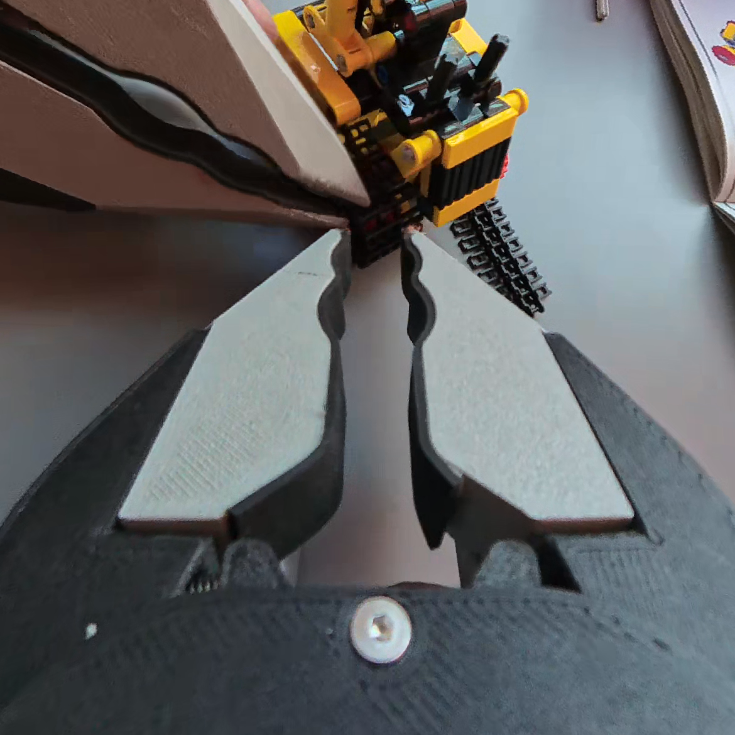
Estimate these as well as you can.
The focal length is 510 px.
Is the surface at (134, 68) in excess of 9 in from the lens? no
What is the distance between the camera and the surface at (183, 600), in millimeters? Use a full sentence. Along the camera's viewing axis, the surface at (183, 600) is 58 mm out.
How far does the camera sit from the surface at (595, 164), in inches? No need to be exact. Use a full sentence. From where the picture was taken, the surface at (595, 164) is about 7 in away.
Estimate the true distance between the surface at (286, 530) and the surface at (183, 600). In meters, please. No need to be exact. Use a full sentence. The actual distance between the surface at (286, 530) and the surface at (183, 600) is close to 0.02 m.
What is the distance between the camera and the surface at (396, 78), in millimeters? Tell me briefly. The surface at (396, 78) is at a depth of 119 mm.
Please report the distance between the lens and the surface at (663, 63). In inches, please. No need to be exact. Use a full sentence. Looking through the camera, the surface at (663, 63) is about 8 in away.
